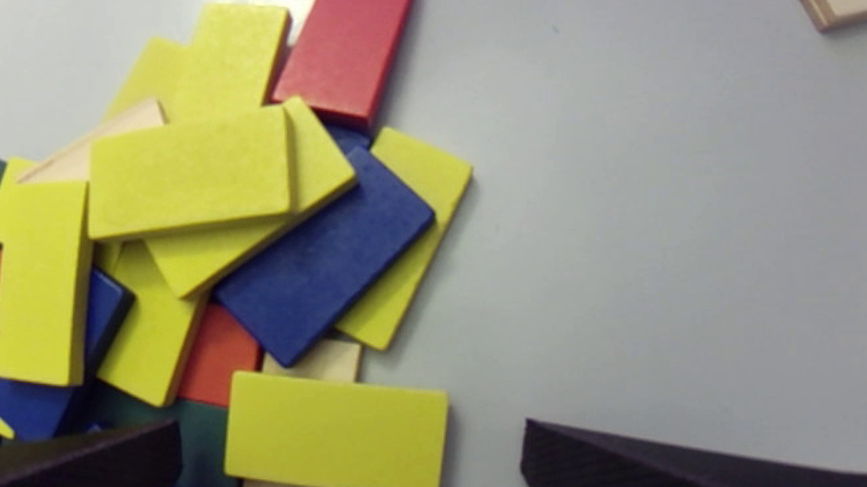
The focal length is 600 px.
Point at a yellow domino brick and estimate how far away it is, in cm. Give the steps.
Pixel: (328, 434)
Endpoints: (228, 424), (443, 446)
Span in pixels = √((443 - 228)² + (446 - 424)²) = 216 px
Physical span ≈ 4.2 cm
Distance from the camera = focal length · physical span / span in pixels = 600 · 4.2 / 216 = 11.7 cm
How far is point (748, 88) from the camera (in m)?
0.116
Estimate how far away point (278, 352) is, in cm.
11.4
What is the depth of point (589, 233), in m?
0.119
